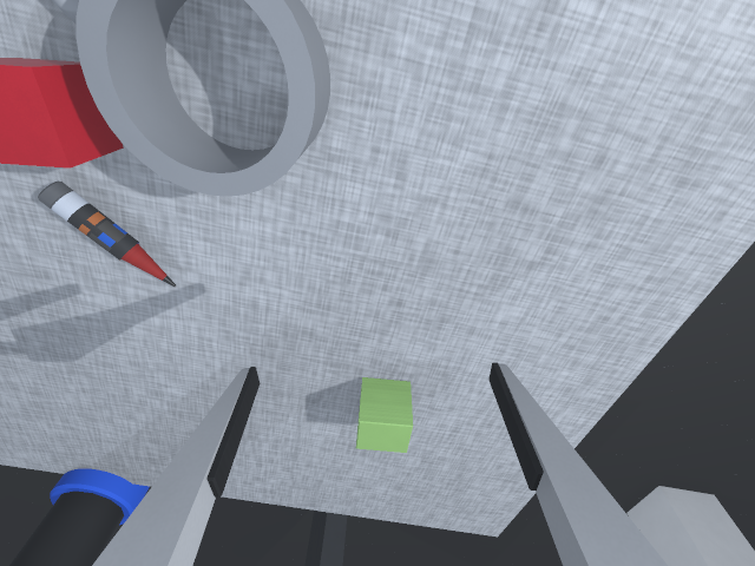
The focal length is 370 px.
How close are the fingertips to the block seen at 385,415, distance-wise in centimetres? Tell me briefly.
roughly 18.7 cm

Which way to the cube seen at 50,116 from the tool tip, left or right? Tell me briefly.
Looks like left.

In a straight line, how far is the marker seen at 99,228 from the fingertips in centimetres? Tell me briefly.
Roughly 22.0 cm.

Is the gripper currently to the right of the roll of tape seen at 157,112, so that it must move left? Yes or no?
yes

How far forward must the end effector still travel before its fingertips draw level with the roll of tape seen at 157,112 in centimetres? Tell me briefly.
Roughly 12.0 cm.

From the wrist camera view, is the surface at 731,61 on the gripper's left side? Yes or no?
no

